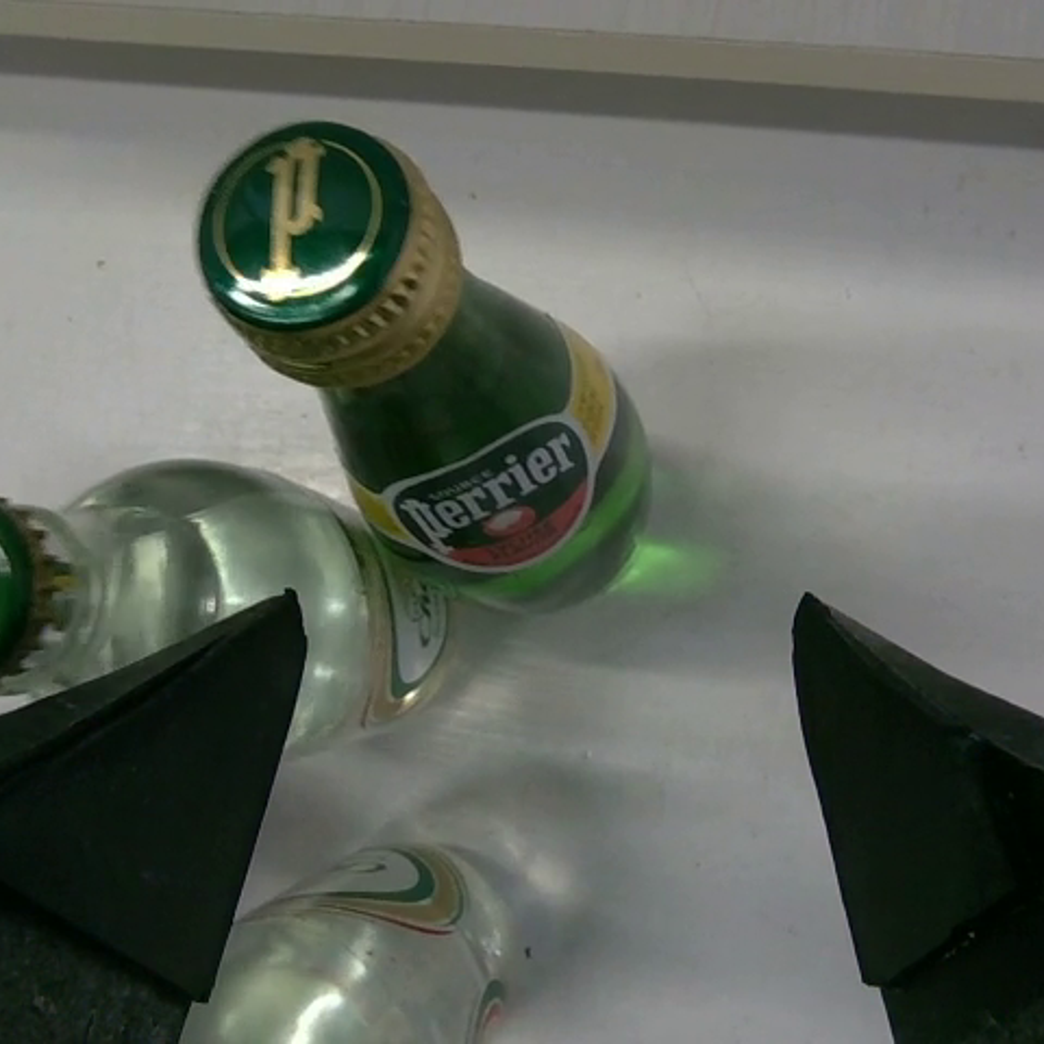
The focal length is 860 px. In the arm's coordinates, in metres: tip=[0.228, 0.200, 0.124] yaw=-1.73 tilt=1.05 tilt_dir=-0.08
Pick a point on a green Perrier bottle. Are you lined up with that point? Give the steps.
Green Perrier bottle: pixel (492, 446)
Spot straight below the gripper: (618, 641)
Gap right in the picture ~ -0.004 m
Gap up in the picture ~ 0.028 m
Picture right, in the arm's axes = (cos(yaw), sin(yaw)) = (cos(-1.73), sin(-1.73)) = (-0.159, -0.987)
Picture up, in the arm's axes = (-sin(yaw), cos(yaw)) = (0.987, -0.159)
Move = gap right * picture right + gap up * picture up = -0.004 * (-0.159, -0.987) + 0.028 * (0.987, -0.159) = (0.028, -0.001) m
Target = tip + move = (0.228, 0.200) + (0.028, -0.001) = (0.256, 0.199) m
Length of the move = sqrt(0.028**2 + (-0.001)**2) = 0.028 m
Lined up (within 0.02 m)? 0.028 >= 0.02, so no
